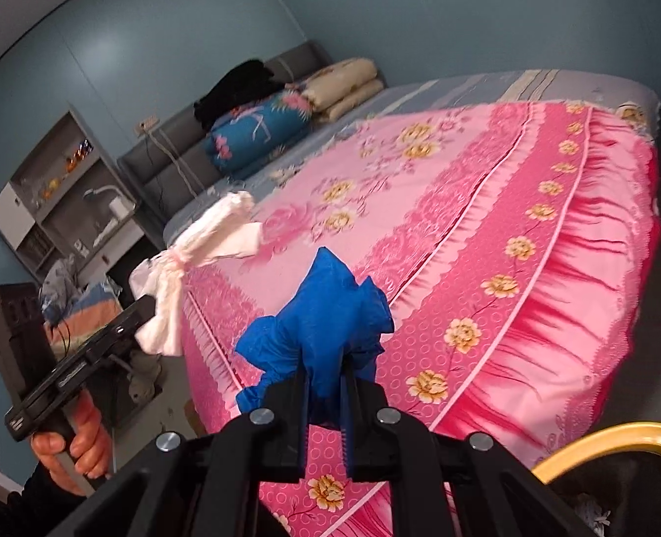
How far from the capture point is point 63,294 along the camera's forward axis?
1112mm

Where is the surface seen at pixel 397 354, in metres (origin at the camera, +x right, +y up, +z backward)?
(0.090, -0.116, -0.391)

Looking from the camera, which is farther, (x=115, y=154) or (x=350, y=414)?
(x=115, y=154)

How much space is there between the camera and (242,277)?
0.778 m

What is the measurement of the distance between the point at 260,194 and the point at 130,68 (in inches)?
65.40

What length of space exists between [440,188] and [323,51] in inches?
87.51

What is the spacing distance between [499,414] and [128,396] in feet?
6.401

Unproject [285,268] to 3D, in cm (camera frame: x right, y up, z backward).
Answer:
(-10.5, 0.1, -70.7)

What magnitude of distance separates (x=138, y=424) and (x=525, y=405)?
5.655 ft

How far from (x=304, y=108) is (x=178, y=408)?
1.748m

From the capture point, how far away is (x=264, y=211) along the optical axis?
104.7 centimetres

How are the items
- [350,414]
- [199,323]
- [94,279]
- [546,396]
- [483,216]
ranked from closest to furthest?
1. [350,414]
2. [546,396]
3. [483,216]
4. [199,323]
5. [94,279]

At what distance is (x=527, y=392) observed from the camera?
254 mm

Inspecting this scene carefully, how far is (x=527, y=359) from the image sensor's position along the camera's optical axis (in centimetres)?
28.5

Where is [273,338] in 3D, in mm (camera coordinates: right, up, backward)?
(-24, -30, -126)

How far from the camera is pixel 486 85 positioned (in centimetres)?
109.0

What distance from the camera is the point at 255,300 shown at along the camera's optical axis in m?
0.667

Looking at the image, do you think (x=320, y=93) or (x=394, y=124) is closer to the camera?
(x=394, y=124)

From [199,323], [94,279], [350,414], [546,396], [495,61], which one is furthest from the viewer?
[94,279]

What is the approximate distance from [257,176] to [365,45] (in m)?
1.304

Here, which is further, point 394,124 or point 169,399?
point 169,399

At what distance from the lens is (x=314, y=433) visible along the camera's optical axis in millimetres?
351

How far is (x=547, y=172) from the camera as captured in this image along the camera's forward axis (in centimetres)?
47.4
